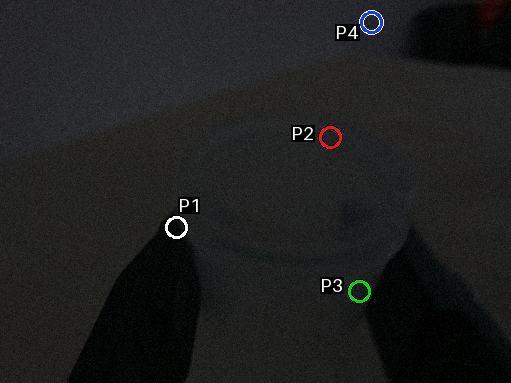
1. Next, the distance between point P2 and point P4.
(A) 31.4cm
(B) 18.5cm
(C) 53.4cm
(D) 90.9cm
(D) 90.9cm
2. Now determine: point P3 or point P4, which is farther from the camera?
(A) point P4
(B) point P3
(A) point P4
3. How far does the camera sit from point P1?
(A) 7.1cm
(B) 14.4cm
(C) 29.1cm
(A) 7.1cm
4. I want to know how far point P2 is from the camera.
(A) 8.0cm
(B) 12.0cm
(A) 8.0cm
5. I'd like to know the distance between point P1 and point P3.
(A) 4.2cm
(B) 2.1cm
(A) 4.2cm
